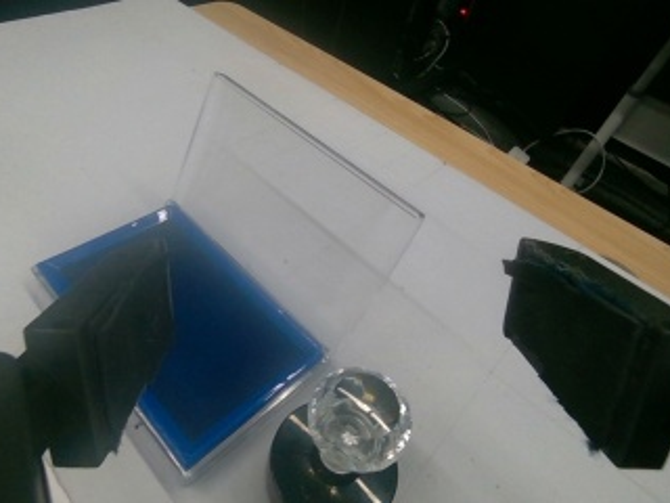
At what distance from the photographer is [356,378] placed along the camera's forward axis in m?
0.16

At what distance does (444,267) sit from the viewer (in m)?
0.30

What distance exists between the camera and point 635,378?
7.0cm

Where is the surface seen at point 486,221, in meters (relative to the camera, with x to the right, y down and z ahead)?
(0.112, -0.023, 0.347)

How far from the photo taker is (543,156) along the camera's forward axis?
1.69 metres

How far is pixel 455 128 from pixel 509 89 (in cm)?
144.3

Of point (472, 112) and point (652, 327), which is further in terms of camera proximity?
point (472, 112)

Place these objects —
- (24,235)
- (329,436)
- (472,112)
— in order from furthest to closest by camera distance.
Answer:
(472,112), (24,235), (329,436)

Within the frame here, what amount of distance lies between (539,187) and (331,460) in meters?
0.36

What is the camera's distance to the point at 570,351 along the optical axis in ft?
0.27

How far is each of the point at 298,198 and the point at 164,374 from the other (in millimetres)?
106

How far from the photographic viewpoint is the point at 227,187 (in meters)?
0.26

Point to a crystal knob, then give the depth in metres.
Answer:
(359, 416), 0.147 metres

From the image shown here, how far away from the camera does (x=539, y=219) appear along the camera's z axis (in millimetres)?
363

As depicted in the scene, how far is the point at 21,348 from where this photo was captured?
0.682ft

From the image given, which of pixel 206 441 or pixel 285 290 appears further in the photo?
pixel 285 290

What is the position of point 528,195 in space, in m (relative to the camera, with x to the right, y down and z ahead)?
(0.168, -0.049, 0.410)
